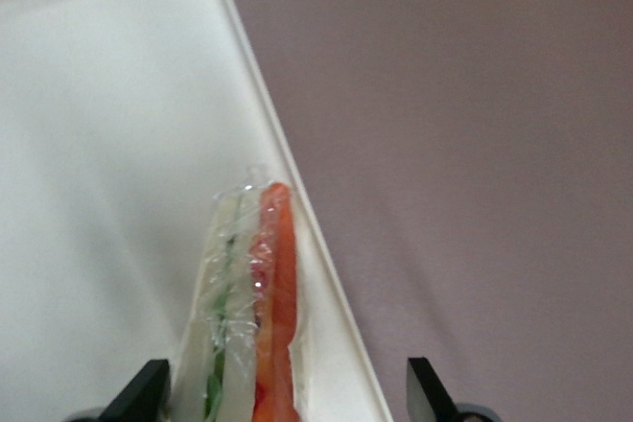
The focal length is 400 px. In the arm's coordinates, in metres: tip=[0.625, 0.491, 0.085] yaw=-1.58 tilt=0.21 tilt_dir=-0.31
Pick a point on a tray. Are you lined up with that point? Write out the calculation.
Tray: at (85, 182)
Going straight down, the gripper lands at: (293, 352)
Offset right in the picture ≈ -0.126 m
Offset up in the picture ≈ 0.088 m
Picture right, in the arm's axes = (cos(yaw), sin(yaw)) = (cos(-1.58), sin(-1.58)) = (-0.009, -1.000)
Picture up, in the arm's axes = (-sin(yaw), cos(yaw)) = (1.000, -0.009)
Move = offset right * picture right + offset up * picture up = -0.126 * (-0.009, -1.000) + 0.088 * (1.000, -0.009) = (0.089, 0.125) m
Goal = tip + move = (0.625, 0.491) + (0.089, 0.125) = (0.714, 0.616) m
Length of the move = sqrt(0.089^2 + 0.125^2) = 0.153 m
Lined up (within 0.02 m)? 0.153 >= 0.02, so no
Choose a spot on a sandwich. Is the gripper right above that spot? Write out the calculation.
Sandwich: at (241, 333)
Going straight down, the gripper lands at: (293, 352)
Offset right in the picture ≈ -0.021 m
Offset up in the picture ≈ 0.010 m
Picture right, in the arm's axes = (cos(yaw), sin(yaw)) = (cos(-1.58), sin(-1.58)) = (-0.009, -1.000)
Picture up, in the arm's axes = (-sin(yaw), cos(yaw)) = (1.000, -0.009)
Move = offset right * picture right + offset up * picture up = -0.021 * (-0.009, -1.000) + 0.010 * (1.000, -0.009) = (0.010, 0.021) m
Goal = tip + move = (0.625, 0.491) + (0.010, 0.021) = (0.635, 0.512) m
Length of the move = sqrt(0.010^2 + 0.021^2) = 0.023 m
Lined up (within 0.02 m)? 0.023 >= 0.02, so no
